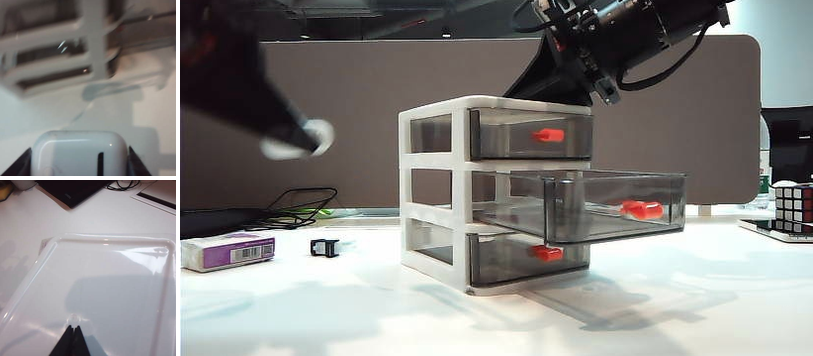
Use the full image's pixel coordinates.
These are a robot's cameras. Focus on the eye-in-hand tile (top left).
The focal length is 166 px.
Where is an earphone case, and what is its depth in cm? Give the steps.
Pixel: (79, 154)
Edge pixels: (31, 153), (127, 153)
Size in the image = 127 - 31 = 96 px
True size ≈ 4.9 cm
Depth = focal length * true size / size in the image = 166 * 4.9 / 96 = 8.5 cm
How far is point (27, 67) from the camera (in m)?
0.19
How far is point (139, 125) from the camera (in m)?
0.22
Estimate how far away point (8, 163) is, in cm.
21.9
